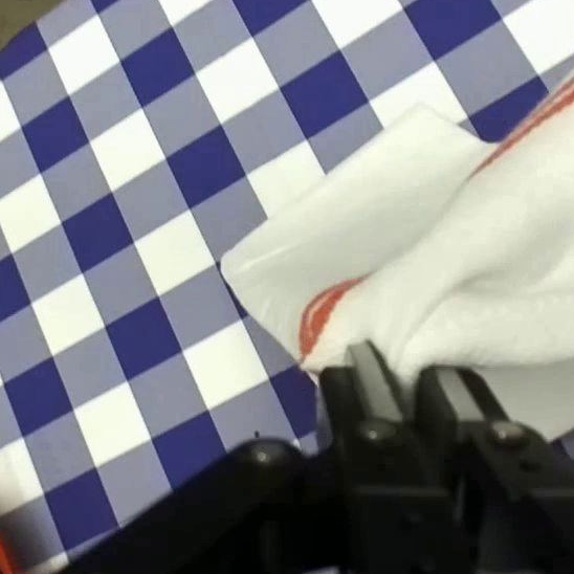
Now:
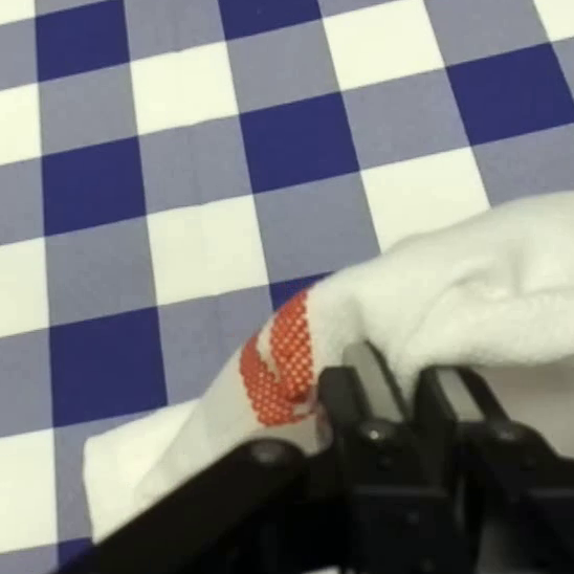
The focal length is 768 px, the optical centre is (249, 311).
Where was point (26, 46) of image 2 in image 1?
[125, 83]
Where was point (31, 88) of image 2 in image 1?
[139, 113]
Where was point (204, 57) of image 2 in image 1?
[243, 53]
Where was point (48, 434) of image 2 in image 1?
[240, 324]
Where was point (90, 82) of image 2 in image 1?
[175, 96]
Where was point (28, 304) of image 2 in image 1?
[197, 252]
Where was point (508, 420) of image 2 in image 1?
on the gripper
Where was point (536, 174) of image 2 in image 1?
[480, 68]
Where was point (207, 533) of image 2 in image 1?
on the gripper
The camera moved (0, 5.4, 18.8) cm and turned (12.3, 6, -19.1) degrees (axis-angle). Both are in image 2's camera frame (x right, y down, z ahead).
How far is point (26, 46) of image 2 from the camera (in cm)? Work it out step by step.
Same point in image 1: (125, 83)
Lens distortion: small
Without the rotation = (125, 83) rotated by (-12.3, -6, 19.1) degrees = (103, 209)
Parallax in y = 209 − 46 = 163 px
Pixels from centre = 209 − 311 = -102 px
Depth = (focal length × move down − pixels from centre × move ahead) ÷ parallax = (768 × 5.4 − (-102) × 18.8) ÷ 163 = (4147.2 − (-1917.6)) ÷ 163 = 6064.8 ÷ 163 = 37.2 cm
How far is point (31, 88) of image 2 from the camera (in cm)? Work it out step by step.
Same point in image 1: (139, 113)
Lens distortion: small
Without the rotation = (139, 113) rotated by (-12.3, -6, 19.1) degrees = (105, 240)
Parallax in y = 240 − 88 = 152 px
Pixels from centre = 240 − 311 = -71 px
Depth = (focal length × move down − pixels from centre × move ahead) ÷ parallax = (768 × 5.4 − (-71) × 18.8) ÷ 152 = (4147.2 − (-1334.8)) ÷ 152 = 5482 ÷ 152 = 36.1 cm
